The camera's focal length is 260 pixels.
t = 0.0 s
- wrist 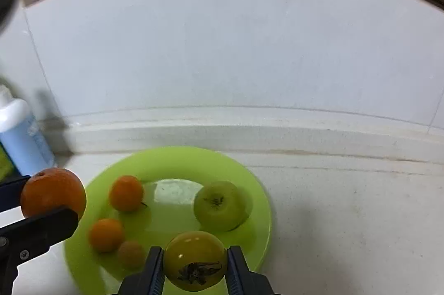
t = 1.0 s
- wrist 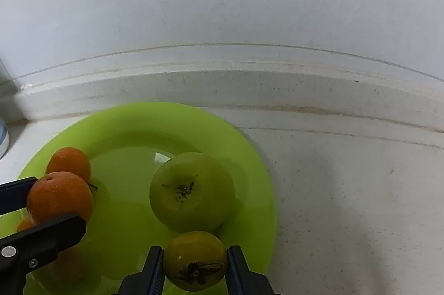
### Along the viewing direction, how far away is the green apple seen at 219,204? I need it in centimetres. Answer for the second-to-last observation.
roughly 22.9 cm

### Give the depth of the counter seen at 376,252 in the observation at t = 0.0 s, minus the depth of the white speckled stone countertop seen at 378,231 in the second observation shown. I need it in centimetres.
6.4 cm

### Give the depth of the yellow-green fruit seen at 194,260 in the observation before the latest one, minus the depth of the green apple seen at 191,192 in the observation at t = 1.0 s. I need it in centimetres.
-2.7 cm

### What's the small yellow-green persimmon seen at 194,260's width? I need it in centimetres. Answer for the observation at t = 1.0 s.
roughly 2.9 cm

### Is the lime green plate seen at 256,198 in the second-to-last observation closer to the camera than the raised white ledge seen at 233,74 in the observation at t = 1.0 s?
no

